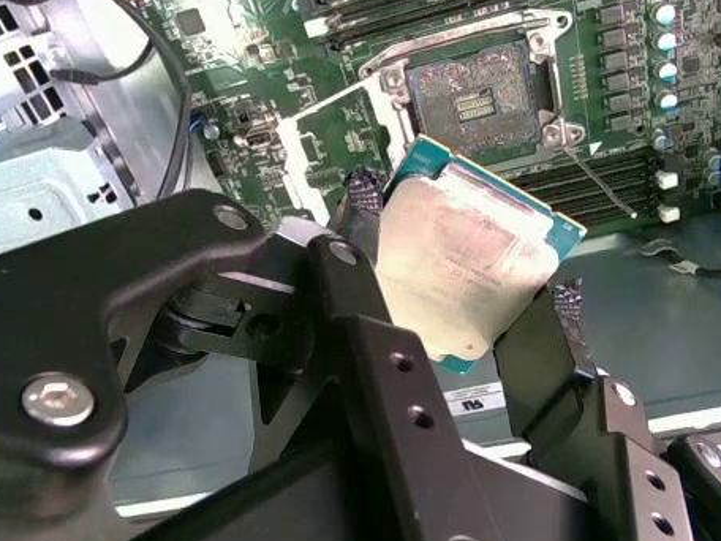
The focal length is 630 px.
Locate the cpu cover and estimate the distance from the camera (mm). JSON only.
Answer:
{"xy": [391, 86], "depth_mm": 305}

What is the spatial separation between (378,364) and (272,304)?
31 millimetres

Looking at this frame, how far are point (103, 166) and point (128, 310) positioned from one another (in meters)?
0.203

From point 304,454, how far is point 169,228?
42 mm

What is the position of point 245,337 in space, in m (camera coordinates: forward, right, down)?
(0.110, -0.020, 0.012)

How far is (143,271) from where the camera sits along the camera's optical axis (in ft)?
0.287

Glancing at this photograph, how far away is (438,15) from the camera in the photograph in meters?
0.292

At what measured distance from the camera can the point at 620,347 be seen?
274mm

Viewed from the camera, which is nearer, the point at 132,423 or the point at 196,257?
the point at 196,257

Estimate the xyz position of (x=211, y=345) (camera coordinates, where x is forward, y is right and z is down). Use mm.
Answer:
(108, -25, 13)

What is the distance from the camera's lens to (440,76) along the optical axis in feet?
1.004

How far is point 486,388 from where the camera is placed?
27.6 centimetres

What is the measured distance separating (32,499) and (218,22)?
283mm

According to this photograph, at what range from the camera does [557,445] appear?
0.112 m

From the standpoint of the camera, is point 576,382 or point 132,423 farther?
point 132,423

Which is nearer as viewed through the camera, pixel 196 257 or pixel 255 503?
pixel 255 503

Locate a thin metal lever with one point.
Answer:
[598, 182]

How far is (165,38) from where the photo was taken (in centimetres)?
31.3

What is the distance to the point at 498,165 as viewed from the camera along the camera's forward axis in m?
0.328
